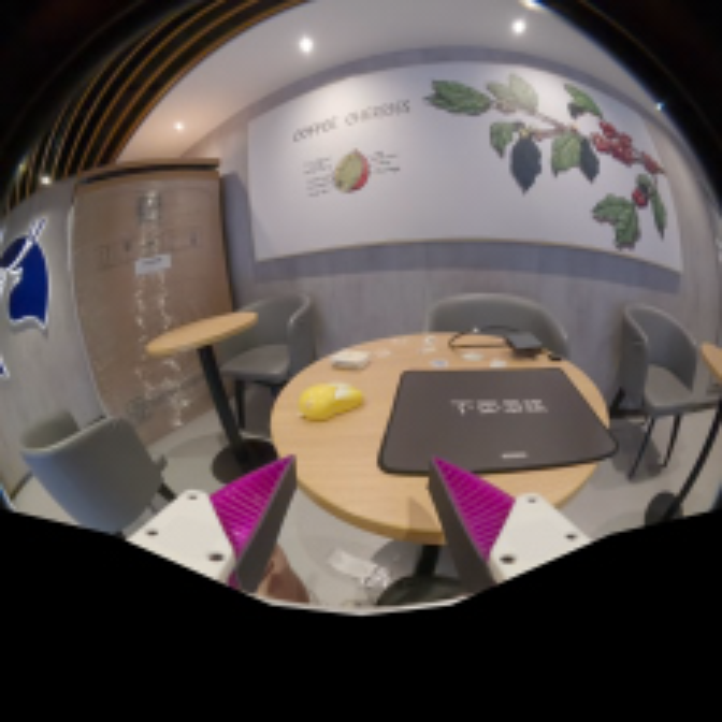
i need the depth for the smaller round table seen at 201,333
I'd say 1015 mm.

Point 207,488 is how far from the camera?
The camera is 1246 mm from point 207,488.

In this picture, how far from the camera is the white wall mural seen at 462,153?
Somewhere near 1086 mm.

